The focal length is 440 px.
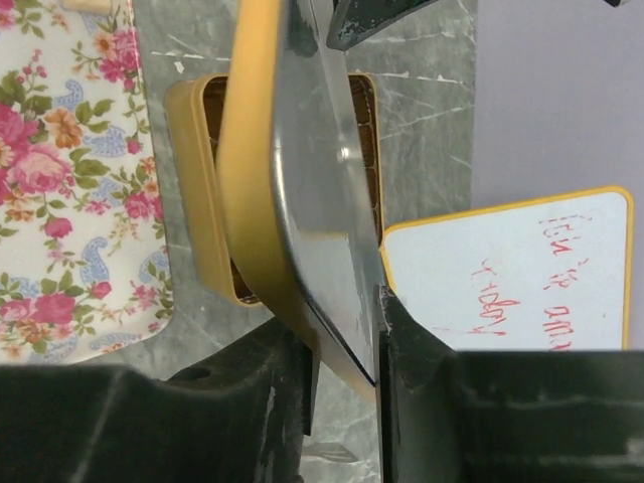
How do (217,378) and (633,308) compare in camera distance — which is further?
(633,308)

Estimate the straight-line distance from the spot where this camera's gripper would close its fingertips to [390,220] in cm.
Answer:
41.5

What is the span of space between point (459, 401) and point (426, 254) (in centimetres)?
48.5

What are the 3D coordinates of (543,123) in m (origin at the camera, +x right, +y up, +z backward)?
(0.306, 0.163, -0.572)

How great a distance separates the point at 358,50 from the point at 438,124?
173 millimetres

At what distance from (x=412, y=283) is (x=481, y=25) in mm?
392

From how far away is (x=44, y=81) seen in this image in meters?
0.30

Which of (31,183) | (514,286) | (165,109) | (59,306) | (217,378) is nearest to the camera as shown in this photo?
(217,378)

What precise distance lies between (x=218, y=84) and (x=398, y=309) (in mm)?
271

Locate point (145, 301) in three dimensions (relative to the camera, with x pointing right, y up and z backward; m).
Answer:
(-0.139, -0.047, -0.360)

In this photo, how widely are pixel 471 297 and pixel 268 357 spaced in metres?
0.48

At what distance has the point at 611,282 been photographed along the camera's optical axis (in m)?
0.48

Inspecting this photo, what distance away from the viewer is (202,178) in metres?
0.33

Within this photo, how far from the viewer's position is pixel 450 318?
54.7 cm

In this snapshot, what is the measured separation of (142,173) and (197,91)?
7.7 cm

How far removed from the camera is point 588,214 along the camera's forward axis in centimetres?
44.7

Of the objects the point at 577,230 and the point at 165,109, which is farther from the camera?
the point at 577,230

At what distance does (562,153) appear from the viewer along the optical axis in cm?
56.1

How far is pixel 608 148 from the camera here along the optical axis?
0.52 meters

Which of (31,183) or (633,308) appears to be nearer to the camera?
(31,183)

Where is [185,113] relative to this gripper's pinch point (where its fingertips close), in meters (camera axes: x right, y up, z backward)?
(-0.107, 0.111, -0.178)

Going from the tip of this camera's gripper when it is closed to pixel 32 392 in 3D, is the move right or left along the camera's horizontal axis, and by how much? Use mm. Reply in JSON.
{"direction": "left", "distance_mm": 31}

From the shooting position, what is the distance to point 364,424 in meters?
0.59

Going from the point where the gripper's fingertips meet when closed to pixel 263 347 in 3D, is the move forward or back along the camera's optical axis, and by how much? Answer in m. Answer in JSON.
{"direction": "back", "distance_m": 0.059}

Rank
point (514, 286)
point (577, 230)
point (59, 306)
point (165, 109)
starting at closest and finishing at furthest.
point (59, 306), point (165, 109), point (577, 230), point (514, 286)

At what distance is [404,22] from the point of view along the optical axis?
0.51 metres

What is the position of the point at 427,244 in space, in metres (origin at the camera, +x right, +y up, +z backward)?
(0.123, -0.003, -0.500)
